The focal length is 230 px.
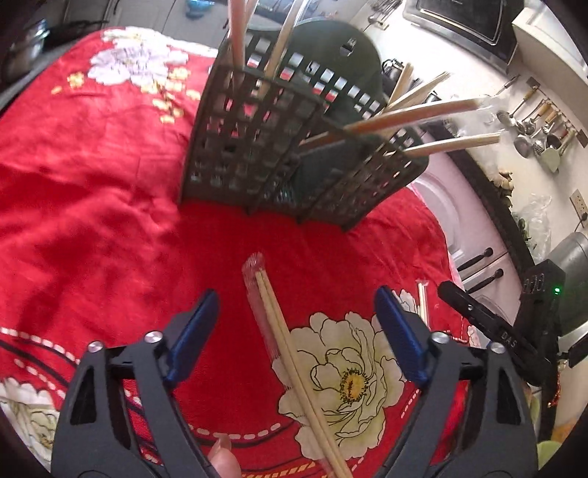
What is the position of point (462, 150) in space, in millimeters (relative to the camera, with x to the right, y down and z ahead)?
(407, -202, 406)

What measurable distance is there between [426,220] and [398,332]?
1.110ft

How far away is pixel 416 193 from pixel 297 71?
425 millimetres

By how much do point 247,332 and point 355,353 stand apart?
0.09m

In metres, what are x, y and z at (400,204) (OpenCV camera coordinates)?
(0.169, -0.048, 0.328)

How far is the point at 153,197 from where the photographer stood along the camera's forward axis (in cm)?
13.6

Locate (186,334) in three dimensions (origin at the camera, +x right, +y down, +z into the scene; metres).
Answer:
(-0.039, 0.036, 0.070)

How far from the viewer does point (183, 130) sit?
7.20 inches

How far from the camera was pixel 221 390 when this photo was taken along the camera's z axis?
9.7 centimetres

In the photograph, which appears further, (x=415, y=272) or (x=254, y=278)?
(x=415, y=272)

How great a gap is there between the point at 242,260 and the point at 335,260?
0.09m

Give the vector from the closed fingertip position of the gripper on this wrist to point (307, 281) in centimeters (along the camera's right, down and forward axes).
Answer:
(1.1, 0.0, 3.8)

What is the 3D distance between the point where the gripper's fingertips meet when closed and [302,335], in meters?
0.03

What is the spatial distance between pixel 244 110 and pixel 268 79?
22mm

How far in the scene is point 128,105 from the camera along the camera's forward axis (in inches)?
6.29

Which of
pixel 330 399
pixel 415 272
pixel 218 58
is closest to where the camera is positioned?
pixel 218 58

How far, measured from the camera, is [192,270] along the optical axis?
126 mm

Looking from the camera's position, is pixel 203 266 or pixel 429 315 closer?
pixel 203 266

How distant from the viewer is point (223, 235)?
0.500 feet

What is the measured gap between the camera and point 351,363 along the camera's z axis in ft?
0.48

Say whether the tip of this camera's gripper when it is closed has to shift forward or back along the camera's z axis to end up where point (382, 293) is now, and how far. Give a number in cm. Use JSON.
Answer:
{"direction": "back", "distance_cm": 3.0}

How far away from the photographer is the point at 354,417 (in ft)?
0.40

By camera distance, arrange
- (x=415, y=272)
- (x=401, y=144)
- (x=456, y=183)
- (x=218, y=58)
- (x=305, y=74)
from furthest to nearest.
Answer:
(x=456, y=183) > (x=415, y=272) > (x=401, y=144) > (x=305, y=74) > (x=218, y=58)

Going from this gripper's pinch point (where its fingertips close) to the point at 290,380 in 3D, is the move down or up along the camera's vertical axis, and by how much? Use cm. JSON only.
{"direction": "down", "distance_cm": 5.4}

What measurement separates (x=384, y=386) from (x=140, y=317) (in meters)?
0.19

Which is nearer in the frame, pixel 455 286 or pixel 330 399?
pixel 330 399

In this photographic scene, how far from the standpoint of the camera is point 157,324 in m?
0.10
